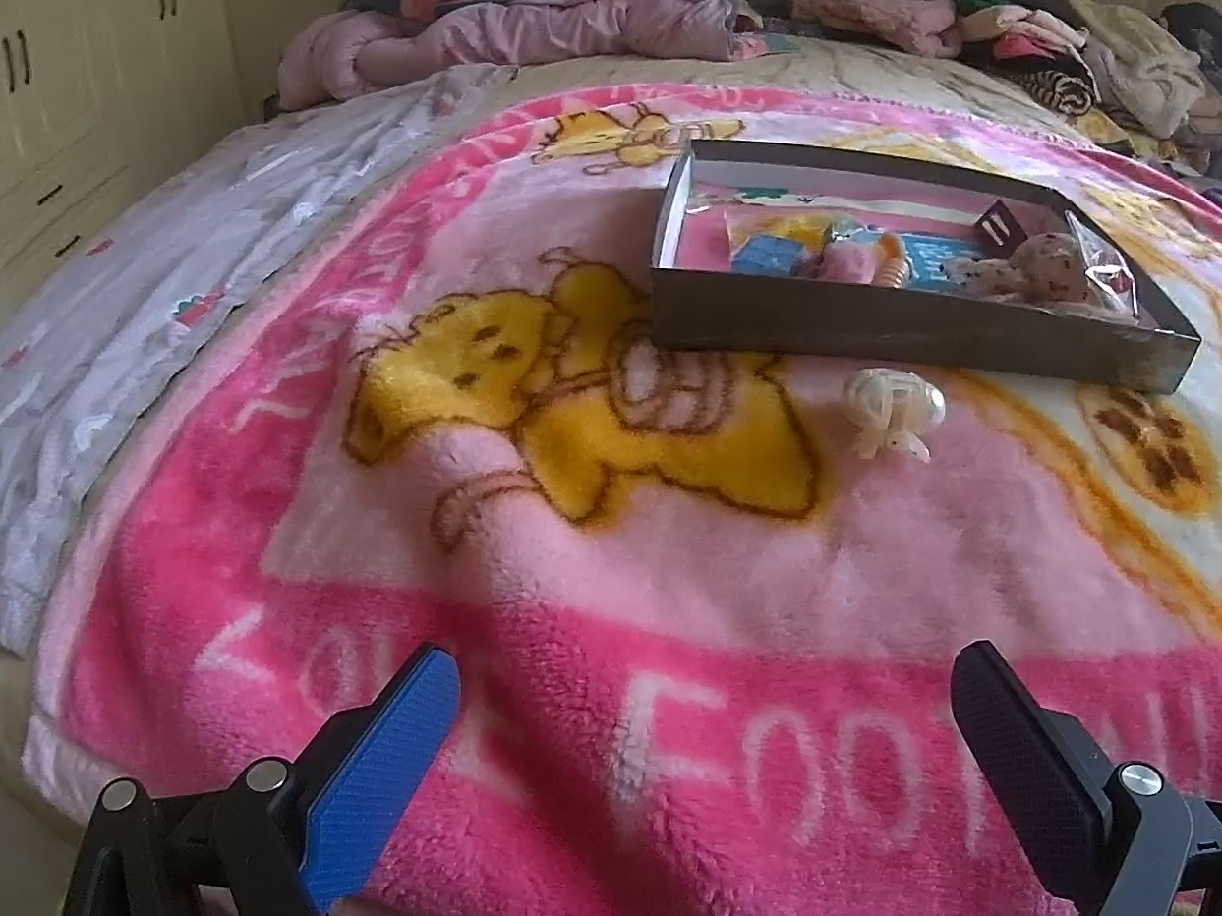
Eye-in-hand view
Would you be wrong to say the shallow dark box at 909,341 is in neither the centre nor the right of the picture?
Yes

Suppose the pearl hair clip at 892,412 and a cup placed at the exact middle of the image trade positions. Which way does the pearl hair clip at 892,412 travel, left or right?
Left

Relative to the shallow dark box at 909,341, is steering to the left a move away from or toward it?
Away from

